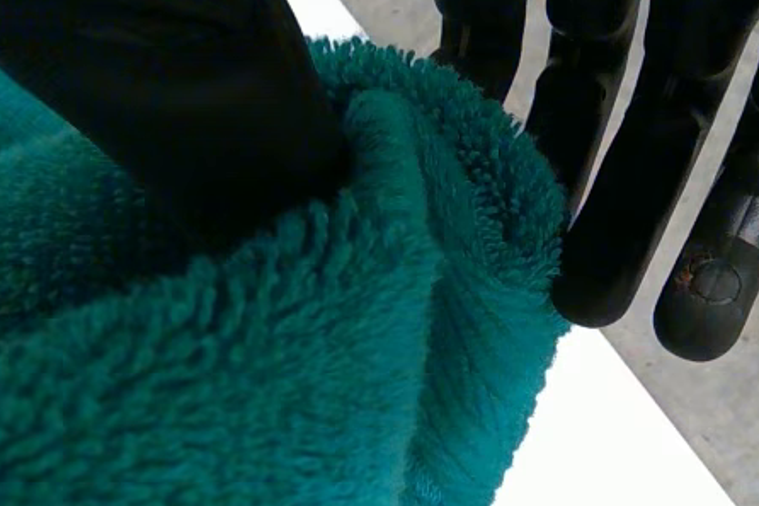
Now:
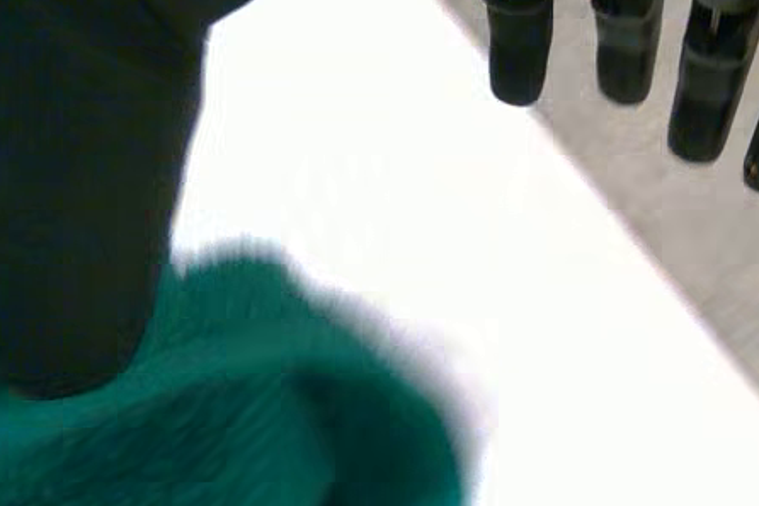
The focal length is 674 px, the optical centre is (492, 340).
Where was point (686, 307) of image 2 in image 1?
[629, 370]
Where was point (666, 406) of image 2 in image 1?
[611, 461]
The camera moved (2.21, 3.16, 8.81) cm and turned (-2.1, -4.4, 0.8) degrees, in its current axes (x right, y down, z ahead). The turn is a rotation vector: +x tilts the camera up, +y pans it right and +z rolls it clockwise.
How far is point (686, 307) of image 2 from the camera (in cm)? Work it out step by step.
In image 1: (629, 370)
Lens distortion: small
Without the rotation = (629, 370) rotated by (2.1, 4.4, -0.8) degrees = (684, 343)
Parallax in y = 343 - 307 = 36 px
Pixels from centre = 343 - 340 = 3 px
Depth = (focal length · move down - pixels from centre · move ahead) / parallax = (674 · 3.16 - 3 · 8.81) / 36 = (2129.84 - 26.43) / 36 = 2103.41 / 36 = 58.4 cm
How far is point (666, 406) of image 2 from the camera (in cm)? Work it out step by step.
In image 1: (611, 461)
Lens distortion: small
Without the rotation = (611, 461) rotated by (2.1, 4.4, -0.8) degrees = (666, 435)
Parallax in y = 435 - 406 = 29 px
Pixels from centre = 435 - 340 = 95 px
Depth = (focal length · move down - pixels from centre · move ahead) / parallax = (674 · 3.16 - 95 · 8.81) / 29 = (2129.84 - 836.95) / 29 = 1292.89 / 29 = 44.6 cm
